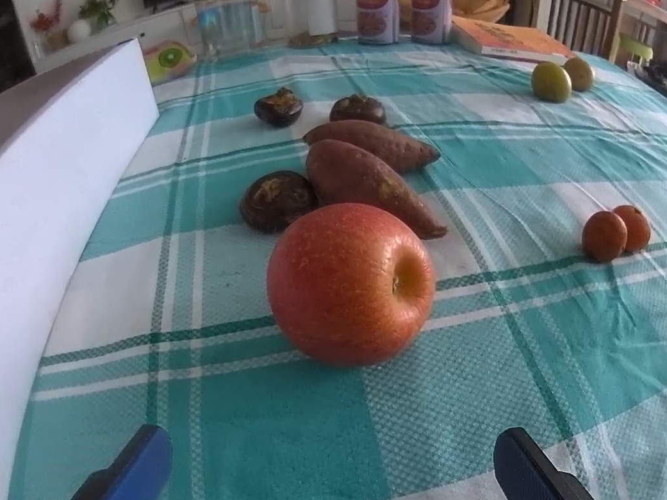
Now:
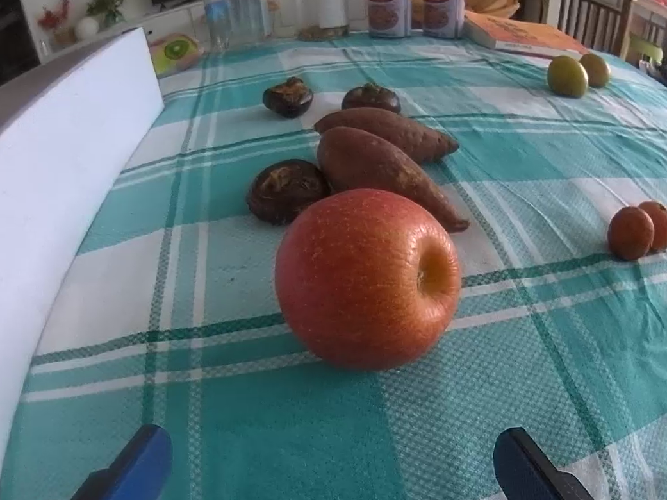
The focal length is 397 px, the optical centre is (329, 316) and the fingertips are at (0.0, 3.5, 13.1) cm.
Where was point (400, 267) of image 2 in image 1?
[377, 275]
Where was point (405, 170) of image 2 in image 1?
[387, 181]
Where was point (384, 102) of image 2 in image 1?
[370, 113]
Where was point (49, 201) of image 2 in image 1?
[54, 211]
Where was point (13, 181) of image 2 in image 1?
[20, 192]
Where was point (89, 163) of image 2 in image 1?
[89, 171]
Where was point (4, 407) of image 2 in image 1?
[15, 405]
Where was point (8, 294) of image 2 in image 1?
[17, 299]
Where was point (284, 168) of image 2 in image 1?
[275, 179]
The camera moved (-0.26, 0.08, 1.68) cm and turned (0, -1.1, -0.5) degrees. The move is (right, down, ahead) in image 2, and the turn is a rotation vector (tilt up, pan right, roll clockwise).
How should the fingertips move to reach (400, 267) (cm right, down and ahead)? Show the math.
In image 1: (377, 275)
Lens distortion: too large to triangulate
Depth ≈ 12.0 cm
Right of the camera = (x − centre x) × depth / focal length = (400 − 329) × 12.0 / 397 = 2.1 cm
Down from the camera = (y − centre y) × depth / focal length = (267 − 316) × 12.0 / 397 = -1.5 cm
From the fingertips = (right, down, depth) − fingertips = (2.1, -1.5, 12.0) − (0.0, 3.5, 13.1) = (2.1, -5.0, -1.1) cm
Is that point where the fingertips would close? no
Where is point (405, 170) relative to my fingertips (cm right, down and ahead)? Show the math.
In image 1: (387, 181)
Lens distortion: too large to triangulate
Depth ≈ 19.3 cm
Right of the camera ≈ 3.9 cm
Down from the camera ≈ -7.6 cm
From the fingertips = (right, down, depth) − fingertips = (3.9, -7.6, 19.3) − (0.0, 3.5, 13.1) = (3.9, -11.1, 6.2) cm
Is that point where the fingertips would close? no
